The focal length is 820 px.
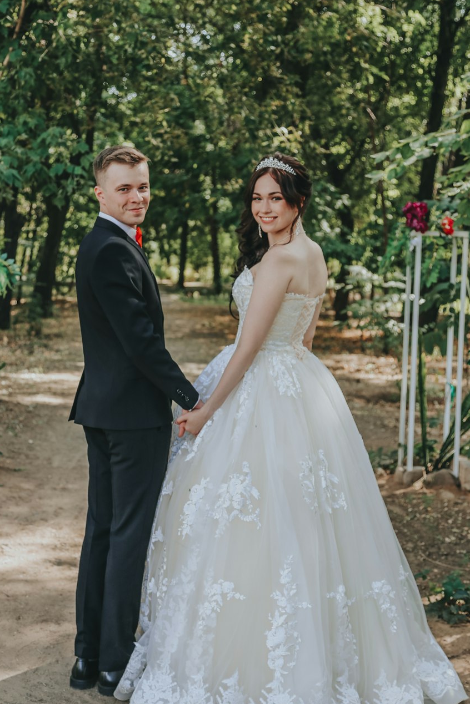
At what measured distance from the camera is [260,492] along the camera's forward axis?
3086 millimetres

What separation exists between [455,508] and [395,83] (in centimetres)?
1031

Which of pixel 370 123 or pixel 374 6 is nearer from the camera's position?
pixel 374 6

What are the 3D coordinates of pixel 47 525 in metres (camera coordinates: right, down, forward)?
(-1.26, 1.17, 5.51)

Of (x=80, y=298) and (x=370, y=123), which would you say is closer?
(x=80, y=298)

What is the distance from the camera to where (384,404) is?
31.9ft

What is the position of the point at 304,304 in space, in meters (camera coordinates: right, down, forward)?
(0.28, -0.19, 3.32)

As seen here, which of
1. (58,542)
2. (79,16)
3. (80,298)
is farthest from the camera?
(79,16)

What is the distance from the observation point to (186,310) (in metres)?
19.6

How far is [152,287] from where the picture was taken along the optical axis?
3239 millimetres

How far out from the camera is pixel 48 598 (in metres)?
4.32

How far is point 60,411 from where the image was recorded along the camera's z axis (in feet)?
29.3

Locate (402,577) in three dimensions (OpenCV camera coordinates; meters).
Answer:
(0.69, 0.93, 3.41)

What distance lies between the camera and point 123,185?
3.13m

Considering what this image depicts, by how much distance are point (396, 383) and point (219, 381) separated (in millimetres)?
5806

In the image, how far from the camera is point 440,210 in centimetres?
613

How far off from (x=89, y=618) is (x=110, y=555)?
307mm

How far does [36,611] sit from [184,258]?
857 inches

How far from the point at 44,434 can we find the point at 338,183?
8.60 m

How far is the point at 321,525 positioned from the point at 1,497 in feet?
11.4

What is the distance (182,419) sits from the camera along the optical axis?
3.26 metres

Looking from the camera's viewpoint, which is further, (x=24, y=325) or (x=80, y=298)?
(x=24, y=325)

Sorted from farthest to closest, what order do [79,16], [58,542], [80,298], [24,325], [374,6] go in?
[24,325], [374,6], [79,16], [58,542], [80,298]
